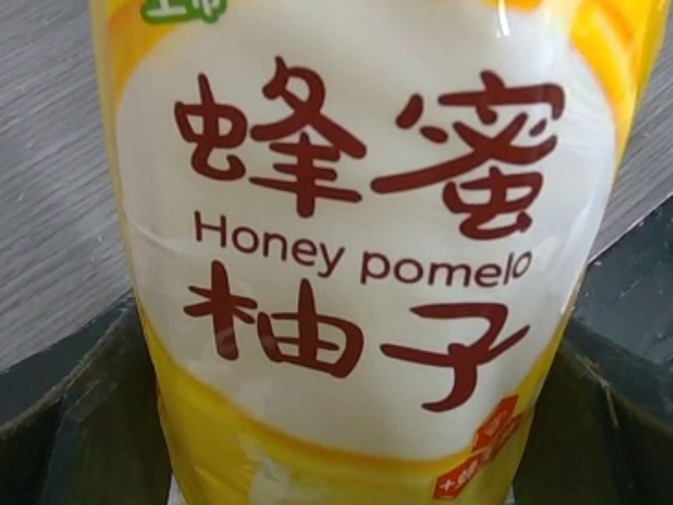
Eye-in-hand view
which is nearer, the spot at (390, 379) or the spot at (67, 224)
Use a full sentence.
When the spot at (390, 379) and the spot at (67, 224) are compared by distance to the camera, the closer is the spot at (390, 379).
depth of the spot at (254, 224)
Use a full sentence.
The distance between the lens and the spot at (254, 224) is 7.3 cm.
Figure out whether the spot at (401, 335) or the spot at (10, 48) is nearer the camera. Use a full sentence.
Between the spot at (10, 48) and the spot at (401, 335), the one more in the foreground is the spot at (401, 335).
What's the camera depth reading for the spot at (427, 325)? Use a full sentence.
By my estimate, the spot at (427, 325) is 7.6 cm from the camera.
If you measured straight from the spot at (401, 335) to the spot at (591, 386) with a ruler, what would you get? Reply in plain English.
Straight-line distance, the spot at (401, 335) to the spot at (591, 386): 2.9 cm.
Estimate how far the spot at (427, 325) lies from the spot at (67, 224) in the physical scene. Use a full sentence.
A straight line from the spot at (67, 224) to the spot at (427, 325) would be 21.8 cm long.
How far is the spot at (591, 386) from where the picture was taken? Use a full sentence.
By my estimate, the spot at (591, 386) is 8.9 cm from the camera.
